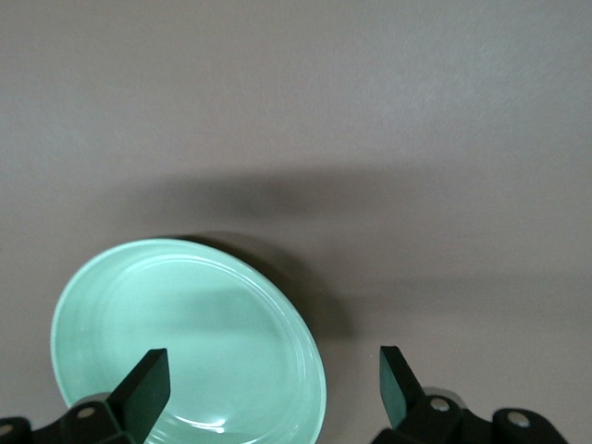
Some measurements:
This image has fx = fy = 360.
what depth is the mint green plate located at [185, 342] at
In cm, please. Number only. 25.8
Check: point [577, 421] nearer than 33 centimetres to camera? yes
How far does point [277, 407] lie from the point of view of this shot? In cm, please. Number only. 25.2
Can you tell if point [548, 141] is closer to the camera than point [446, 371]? yes
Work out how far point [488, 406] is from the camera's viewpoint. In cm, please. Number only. 23.1
